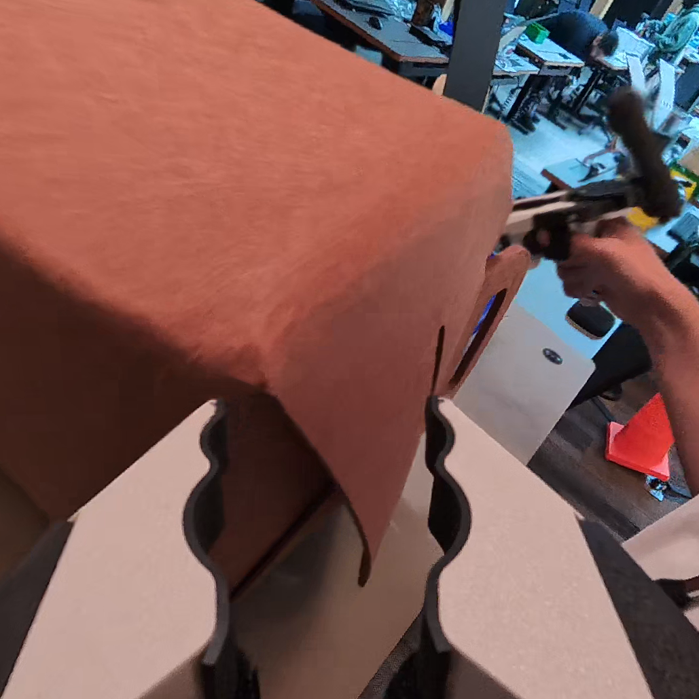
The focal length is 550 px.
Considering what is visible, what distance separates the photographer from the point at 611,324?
1668 millimetres

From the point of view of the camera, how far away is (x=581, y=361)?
34.96 inches

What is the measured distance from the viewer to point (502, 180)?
34.0cm

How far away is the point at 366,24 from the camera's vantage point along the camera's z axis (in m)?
3.602

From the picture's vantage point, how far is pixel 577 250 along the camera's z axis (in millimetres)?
595

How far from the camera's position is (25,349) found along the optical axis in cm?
22.7

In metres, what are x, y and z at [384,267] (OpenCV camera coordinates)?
(0.014, -0.030, 0.232)

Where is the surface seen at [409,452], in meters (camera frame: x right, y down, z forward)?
(0.034, 0.061, 0.303)

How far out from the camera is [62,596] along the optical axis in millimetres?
71

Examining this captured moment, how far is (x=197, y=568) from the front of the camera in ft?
0.250

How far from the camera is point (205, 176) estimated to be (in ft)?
0.808
